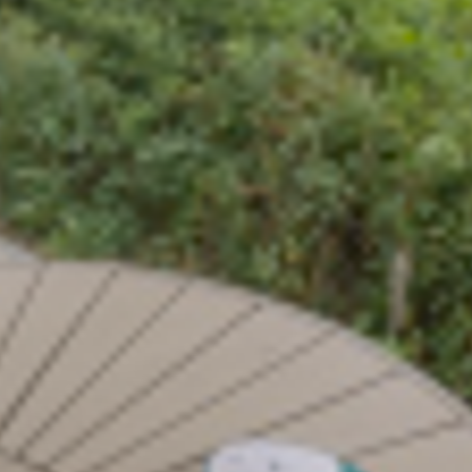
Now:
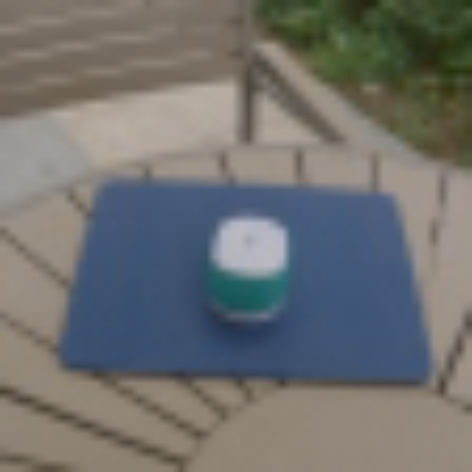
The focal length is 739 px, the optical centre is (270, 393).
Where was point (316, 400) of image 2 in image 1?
out of view
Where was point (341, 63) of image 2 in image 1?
[74, 244]
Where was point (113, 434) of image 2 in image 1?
out of view
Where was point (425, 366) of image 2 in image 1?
out of view
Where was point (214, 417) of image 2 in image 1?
out of view
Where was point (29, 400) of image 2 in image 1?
out of view
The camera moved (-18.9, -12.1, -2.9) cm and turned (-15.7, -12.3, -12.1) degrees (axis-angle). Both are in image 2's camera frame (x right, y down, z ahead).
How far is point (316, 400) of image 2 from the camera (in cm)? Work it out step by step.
In image 1: out of view, so can't triangulate
Depth by eye ~ 48.7 cm
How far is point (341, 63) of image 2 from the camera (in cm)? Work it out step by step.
In image 1: (74, 244)
Lens distortion: too large to triangulate
Depth by eye ~ 213.5 cm
